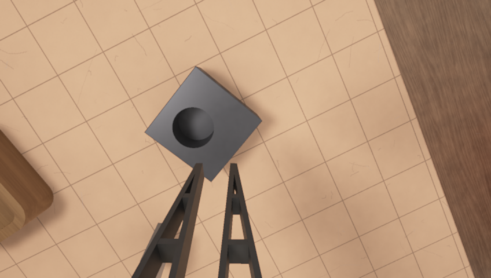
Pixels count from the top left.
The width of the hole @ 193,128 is 3 centimeters.
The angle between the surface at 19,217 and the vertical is 90°.
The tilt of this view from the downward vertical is 12°.
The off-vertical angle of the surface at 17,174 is 0°.
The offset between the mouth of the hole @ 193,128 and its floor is 3 centimeters.
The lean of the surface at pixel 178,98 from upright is 90°.
